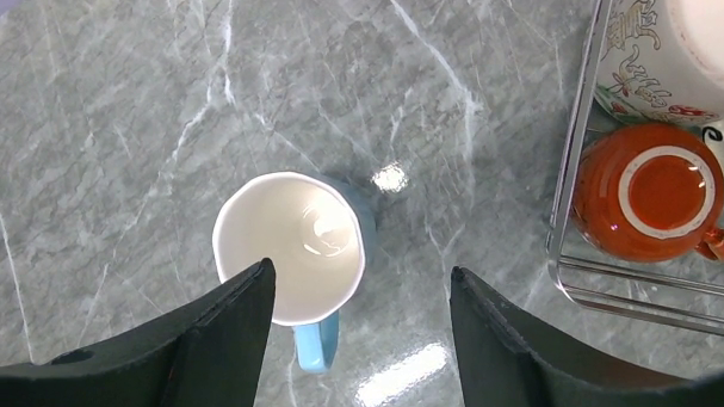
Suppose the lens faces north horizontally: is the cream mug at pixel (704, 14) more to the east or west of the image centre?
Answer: east
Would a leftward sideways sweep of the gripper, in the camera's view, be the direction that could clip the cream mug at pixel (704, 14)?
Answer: no
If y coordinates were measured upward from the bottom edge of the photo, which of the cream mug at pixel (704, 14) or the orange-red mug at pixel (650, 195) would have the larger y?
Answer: the cream mug
